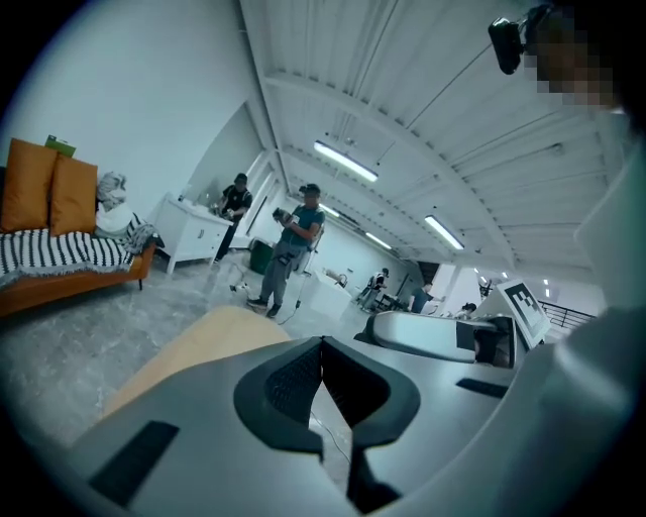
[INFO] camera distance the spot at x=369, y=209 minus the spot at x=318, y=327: 1.9 m
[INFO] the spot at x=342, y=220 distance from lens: 4.6 m
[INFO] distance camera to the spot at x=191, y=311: 1.1 m
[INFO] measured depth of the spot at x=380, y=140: 1.8 m
